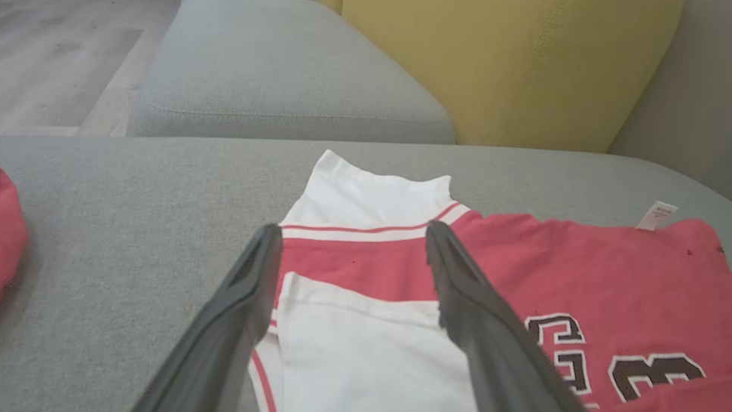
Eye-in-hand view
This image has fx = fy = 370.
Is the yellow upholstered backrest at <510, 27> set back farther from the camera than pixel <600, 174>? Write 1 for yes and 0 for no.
1
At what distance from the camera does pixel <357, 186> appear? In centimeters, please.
Somewhere near 33.4 cm.
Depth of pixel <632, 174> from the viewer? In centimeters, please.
52.1 cm.
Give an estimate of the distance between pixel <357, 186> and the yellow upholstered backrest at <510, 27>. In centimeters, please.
That's roughly 46.9 cm.
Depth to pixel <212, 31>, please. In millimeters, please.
It's roughly 777 mm from the lens.
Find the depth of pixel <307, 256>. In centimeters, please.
Depth: 24.9 cm.
